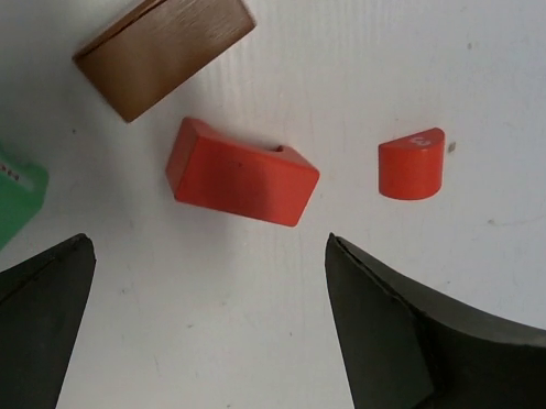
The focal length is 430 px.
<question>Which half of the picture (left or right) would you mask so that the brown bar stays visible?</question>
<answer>right</answer>
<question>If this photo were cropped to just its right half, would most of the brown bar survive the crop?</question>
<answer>no</answer>
